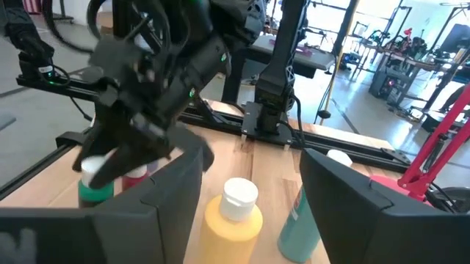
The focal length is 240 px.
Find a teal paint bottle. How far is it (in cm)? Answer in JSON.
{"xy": [299, 237], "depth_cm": 30.0}
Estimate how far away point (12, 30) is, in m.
0.525
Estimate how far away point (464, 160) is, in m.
2.789
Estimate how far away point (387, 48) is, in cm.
437.5
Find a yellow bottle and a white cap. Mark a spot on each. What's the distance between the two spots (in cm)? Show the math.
Yellow bottle: pixel (232, 222), depth ≈ 18.6 cm
White cap: pixel (240, 190), depth ≈ 18.5 cm
Offset in the image plane ≈ 2.7 cm
Depth offset = 18.6 − 18.5 = 0.1 cm
Distance = √(offset in the image plane² + depth offset²) = √(2.7² + 0.1²) = 2.7 cm
